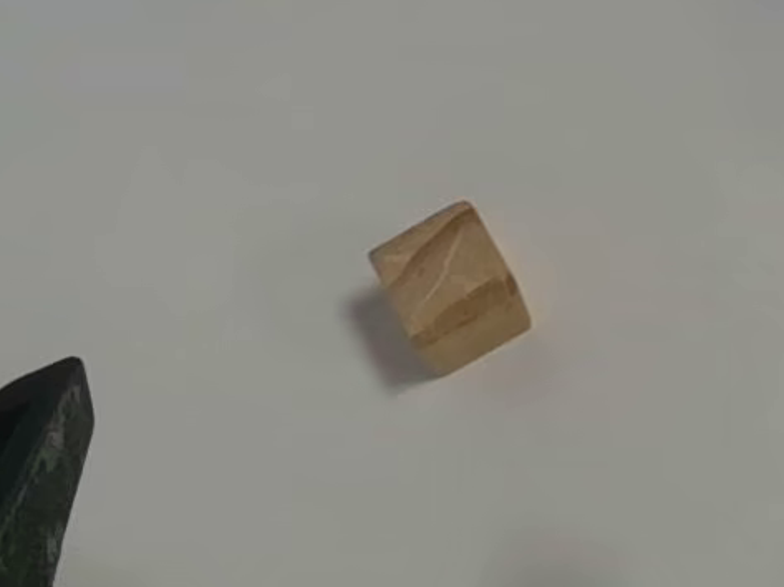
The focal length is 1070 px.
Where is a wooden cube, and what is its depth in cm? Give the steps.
Location: (450, 289)
Edge pixels: (412, 227), (484, 356)
Span in the image = √((484 - 412)² + (356 - 227)²) = 148 px
Actual span ≈ 3.3 cm
Depth = focal length × actual span / span in the image = 1070 × 3.3 / 148 = 23.9 cm
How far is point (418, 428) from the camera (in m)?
0.246
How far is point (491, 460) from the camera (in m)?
0.241
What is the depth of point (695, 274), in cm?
23.7
